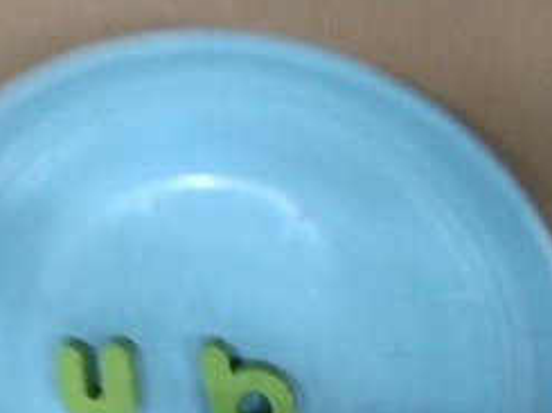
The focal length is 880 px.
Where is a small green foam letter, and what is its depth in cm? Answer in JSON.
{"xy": [98, 382], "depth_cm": 26.1}
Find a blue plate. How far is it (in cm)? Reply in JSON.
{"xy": [167, 190], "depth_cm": 24.3}
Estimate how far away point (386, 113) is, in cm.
21.7
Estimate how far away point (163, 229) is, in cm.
24.6
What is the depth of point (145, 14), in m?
0.241
